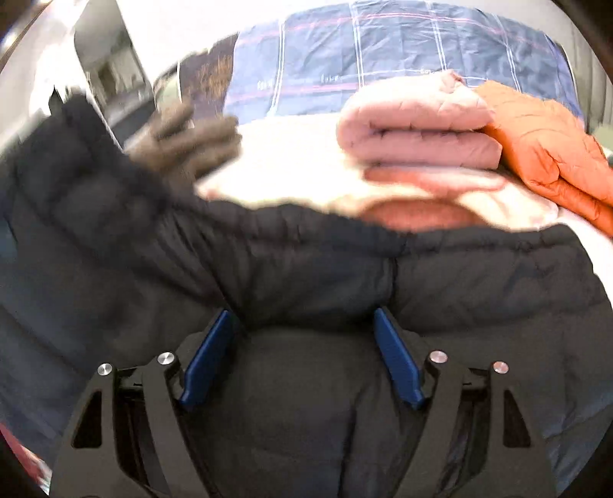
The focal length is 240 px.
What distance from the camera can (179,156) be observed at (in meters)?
0.331

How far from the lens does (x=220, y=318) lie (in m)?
0.100

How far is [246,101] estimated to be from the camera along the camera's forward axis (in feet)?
2.494

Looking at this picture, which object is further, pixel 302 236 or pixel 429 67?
pixel 429 67

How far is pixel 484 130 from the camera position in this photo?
0.199 metres

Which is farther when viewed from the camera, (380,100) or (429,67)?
(429,67)

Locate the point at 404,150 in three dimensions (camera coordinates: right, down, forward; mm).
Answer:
(106, -108, 222)

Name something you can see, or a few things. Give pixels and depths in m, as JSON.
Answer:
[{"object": "jacket", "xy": [460, 287], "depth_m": 0.105}]

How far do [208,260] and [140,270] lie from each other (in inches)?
1.84

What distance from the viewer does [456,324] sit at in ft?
0.329

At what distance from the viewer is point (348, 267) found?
12.0 cm

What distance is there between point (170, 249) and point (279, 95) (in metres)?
0.821

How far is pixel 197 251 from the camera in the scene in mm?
125

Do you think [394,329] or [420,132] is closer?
[394,329]

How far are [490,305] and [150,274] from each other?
0.641 feet

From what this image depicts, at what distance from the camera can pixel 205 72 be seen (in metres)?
0.834

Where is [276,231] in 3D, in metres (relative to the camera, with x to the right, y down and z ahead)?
(-0.016, -0.010, 0.124)
